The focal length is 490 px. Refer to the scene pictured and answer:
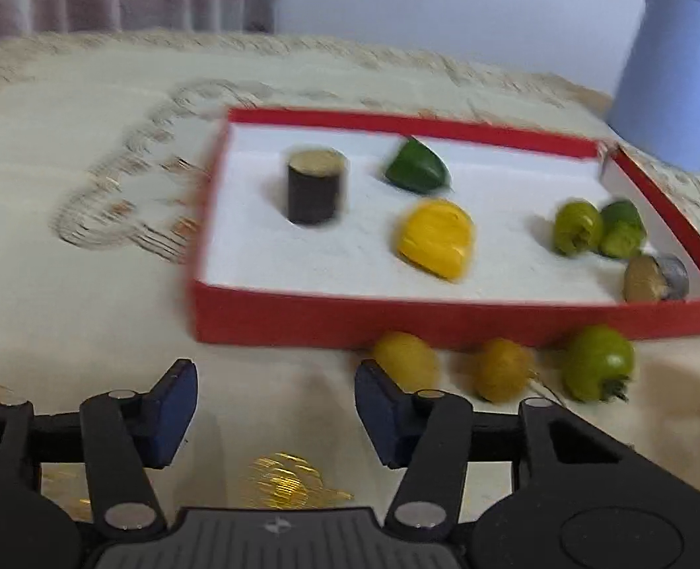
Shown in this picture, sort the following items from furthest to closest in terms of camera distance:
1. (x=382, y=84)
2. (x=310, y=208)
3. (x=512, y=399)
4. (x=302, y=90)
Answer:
1. (x=382, y=84)
2. (x=302, y=90)
3. (x=310, y=208)
4. (x=512, y=399)

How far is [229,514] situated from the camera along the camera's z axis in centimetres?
6.1

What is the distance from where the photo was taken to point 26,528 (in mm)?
50

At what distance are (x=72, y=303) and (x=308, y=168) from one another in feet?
0.455

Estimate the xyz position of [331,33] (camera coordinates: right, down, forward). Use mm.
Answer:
(-35, -691, 1245)

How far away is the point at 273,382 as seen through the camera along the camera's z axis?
0.193 metres

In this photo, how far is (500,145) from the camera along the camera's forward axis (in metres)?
0.359

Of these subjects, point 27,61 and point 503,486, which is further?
point 27,61

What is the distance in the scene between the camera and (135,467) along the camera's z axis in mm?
69

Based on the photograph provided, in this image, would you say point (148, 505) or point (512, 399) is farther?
point (512, 399)

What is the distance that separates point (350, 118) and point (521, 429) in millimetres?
283

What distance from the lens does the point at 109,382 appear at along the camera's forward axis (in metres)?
0.177

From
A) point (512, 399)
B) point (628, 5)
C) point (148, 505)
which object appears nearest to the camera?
point (148, 505)

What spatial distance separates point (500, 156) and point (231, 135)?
0.202 m

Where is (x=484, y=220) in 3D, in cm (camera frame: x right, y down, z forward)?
(8.7, -4.0, 30.9)

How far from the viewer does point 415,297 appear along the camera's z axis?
244mm

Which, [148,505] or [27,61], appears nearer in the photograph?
[148,505]

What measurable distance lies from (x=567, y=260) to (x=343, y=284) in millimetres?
150

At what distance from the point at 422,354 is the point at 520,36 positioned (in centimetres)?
122.2

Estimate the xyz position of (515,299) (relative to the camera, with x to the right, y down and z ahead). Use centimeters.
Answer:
(8.9, 0.9, 25.5)

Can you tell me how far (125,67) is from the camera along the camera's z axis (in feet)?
1.524

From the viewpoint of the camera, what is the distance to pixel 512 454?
9.5 centimetres

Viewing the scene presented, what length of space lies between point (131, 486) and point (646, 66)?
617 mm
